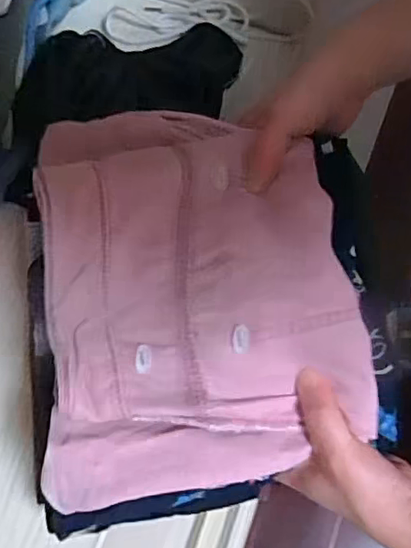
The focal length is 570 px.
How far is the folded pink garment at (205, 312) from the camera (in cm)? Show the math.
Edge pixels: (196, 115), (196, 490)
Actual size ≈ 24.7 cm
Size in pixels = 490 - 115 = 375 px
Depth = focal length * actual size / size in pixels = 570 * 24.7 / 375 = 37.5 cm
